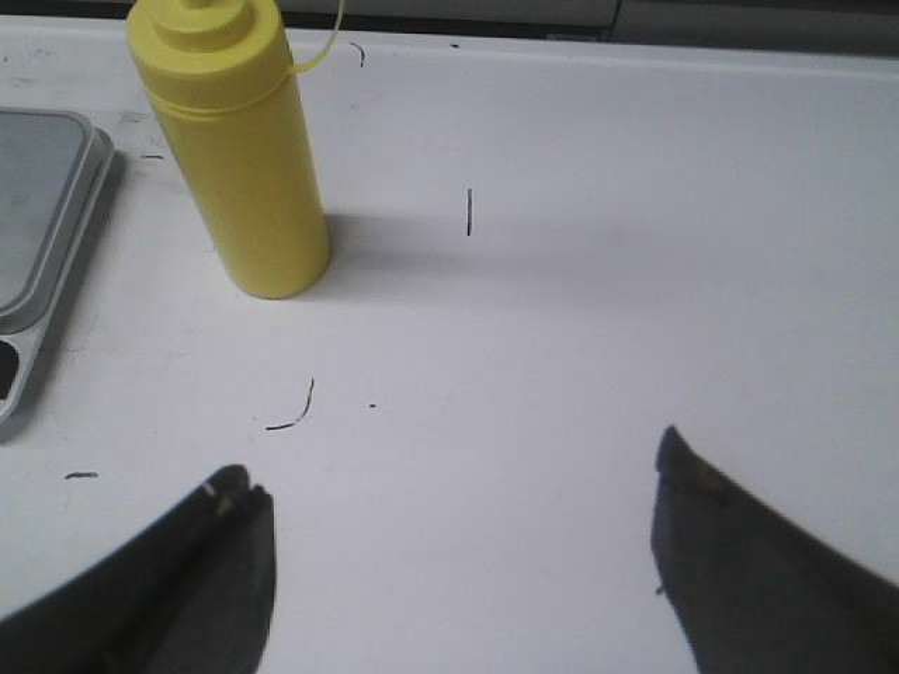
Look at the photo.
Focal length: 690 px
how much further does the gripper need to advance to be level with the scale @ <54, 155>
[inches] 12.2
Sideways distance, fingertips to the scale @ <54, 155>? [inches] left 9.1
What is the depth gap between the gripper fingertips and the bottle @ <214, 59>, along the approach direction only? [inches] 7.3
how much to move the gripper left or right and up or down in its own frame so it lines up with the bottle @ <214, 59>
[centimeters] left 9.3; up 7.1
